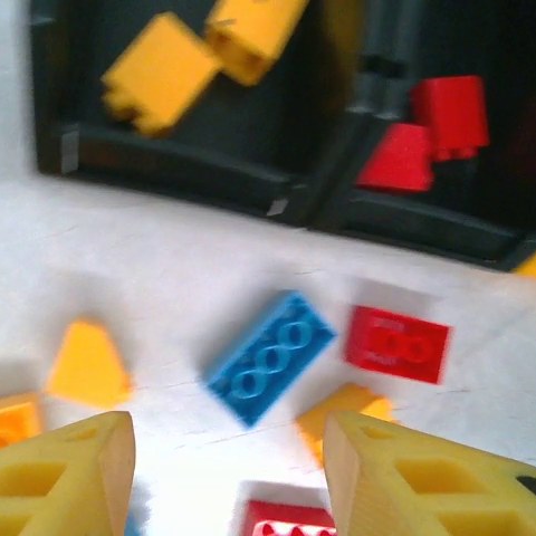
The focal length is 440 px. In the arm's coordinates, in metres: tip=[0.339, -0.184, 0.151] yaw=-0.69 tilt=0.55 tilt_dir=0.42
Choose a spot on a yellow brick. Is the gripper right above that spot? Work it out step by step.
Yellow brick: pixel (168, 66)
Where the gripper would land: (156, 349)
Error right in the image ≈ 0.000 m
Error up in the image ≈ 0.124 m
Image right, in the arm's axes = (cos(yaw), sin(yaw)) = (cos(-0.69), sin(-0.69)) = (0.771, -0.637)
Image up, in the arm's axes = (-sin(yaw), cos(yaw)) = (0.637, 0.771)
Move = error right × image right + error up × image up = 0.000 × (0.771, -0.637) + 0.124 × (0.637, 0.771) = (0.079, 0.096) m
Target = tip + move = (0.339, -0.184) + (0.079, 0.096) = (0.418, -0.088) m
Distance to move = √(0.079² + 0.096²) = 0.124 m
Lined up (within 0.02 m)? 0.124 ≥ 0.02, so no
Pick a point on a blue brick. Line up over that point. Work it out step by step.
Blue brick: pixel (249, 376)
Where the gripper would land: (156, 349)
Error right in the image ≈ 0.042 m
Error up in the image ≈ -0.012 m
Image right, in the arm's axes = (cos(yaw), sin(yaw)) = (cos(-0.69), sin(-0.69)) = (0.771, -0.637)
Image up, in the arm's axes = (-sin(yaw), cos(yaw)) = (0.637, 0.771)
Move = error right × image right + error up × image up = 0.042 × (0.771, -0.637) + (-0.012) × (0.637, 0.771) = (0.025, -0.036) m
Target = tip + move = (0.339, -0.184) + (0.025, -0.036) = (0.364, -0.220) m
Distance to move = √(0.025² + (-0.036)²) = 0.044 m
Lined up already (within 0.02 m)? 0.044 ≥ 0.02, so no
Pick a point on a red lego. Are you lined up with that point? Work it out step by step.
Red lego: pixel (399, 345)
Where the gripper would land: (156, 349)
Error right in the image ≈ 0.122 m
Error up in the image ≈ 0.000 m
Image right, in the arm's axes = (cos(yaw), sin(yaw)) = (cos(-0.69), sin(-0.69)) = (0.771, -0.637)
Image up, in the arm's axes = (-sin(yaw), cos(yaw)) = (0.637, 0.771)
Move = error right × image right + error up × image up = 0.122 × (0.771, -0.637) + 0.000 × (0.637, 0.771) = (0.094, -0.078) m
Target = tip + move = (0.339, -0.184) + (0.094, -0.078) = (0.433, -0.262) m
Distance to move = √(0.094² + (-0.078)²) = 0.122 m
Lined up (within 0.02 m)? 0.122 ≥ 0.02, so no
